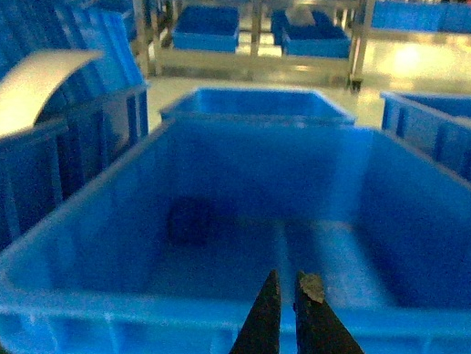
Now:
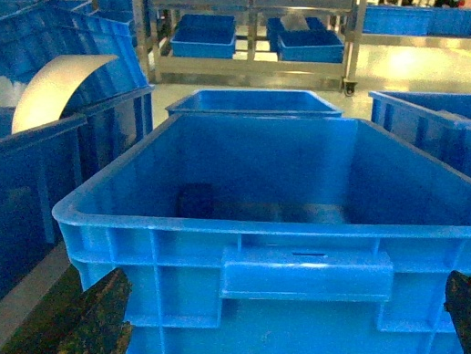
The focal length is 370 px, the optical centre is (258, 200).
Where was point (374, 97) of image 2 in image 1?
[386, 98]
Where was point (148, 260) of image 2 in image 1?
[108, 351]
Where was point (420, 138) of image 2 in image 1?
[440, 148]
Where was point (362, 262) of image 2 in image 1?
out of view
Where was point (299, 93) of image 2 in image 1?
[305, 94]
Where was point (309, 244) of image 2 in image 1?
hidden
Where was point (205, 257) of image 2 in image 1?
[187, 349]
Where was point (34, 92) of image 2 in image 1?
[6, 93]
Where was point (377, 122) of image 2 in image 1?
[389, 128]
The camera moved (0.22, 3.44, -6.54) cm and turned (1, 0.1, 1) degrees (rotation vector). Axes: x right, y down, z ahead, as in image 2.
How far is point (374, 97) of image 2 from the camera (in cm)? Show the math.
Same point in image 1: (386, 98)
Lens distortion: small
Corrected for the turn = (386, 98) rotated by (-1, -0.1, -1) degrees = (383, 103)
Shift in x = 383 − 374 = 9 px, too small to triangulate
Depth by eye ≈ 98.7 cm
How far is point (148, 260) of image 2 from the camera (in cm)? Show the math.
Same point in image 1: (108, 351)
Lens distortion: small
Corrected for the turn = (108, 351) rotated by (-1, -0.1, -1) degrees = (109, 361)
Shift in y = 361 − 260 = 101 px
Pixels from centre = 361 − 200 = 161 px
Depth = (focal length × move down − pixels from centre × move ahead) ÷ shift = (370 × 3.44 − 161 × (-6.54)) ÷ 101 = (1272.8 − (-1052.94)) ÷ 101 = 2325.74 ÷ 101 = 23.0 cm
